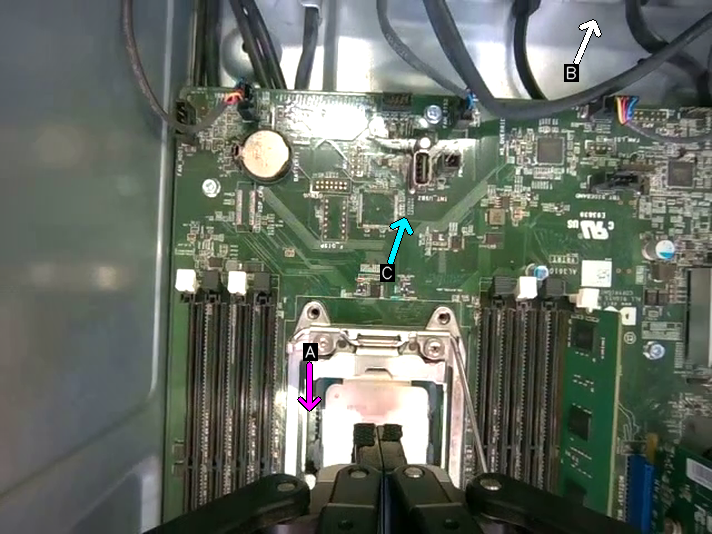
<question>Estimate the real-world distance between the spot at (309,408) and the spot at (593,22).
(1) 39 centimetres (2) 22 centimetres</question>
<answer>(2) 22 centimetres</answer>
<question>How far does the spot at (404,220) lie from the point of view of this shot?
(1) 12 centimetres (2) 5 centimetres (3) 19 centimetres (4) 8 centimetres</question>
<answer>(3) 19 centimetres</answer>
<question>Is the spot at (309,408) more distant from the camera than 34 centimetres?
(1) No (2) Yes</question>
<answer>(1) No</answer>
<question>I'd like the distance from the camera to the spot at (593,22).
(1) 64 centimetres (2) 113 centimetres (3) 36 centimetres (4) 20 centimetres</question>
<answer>(4) 20 centimetres</answer>
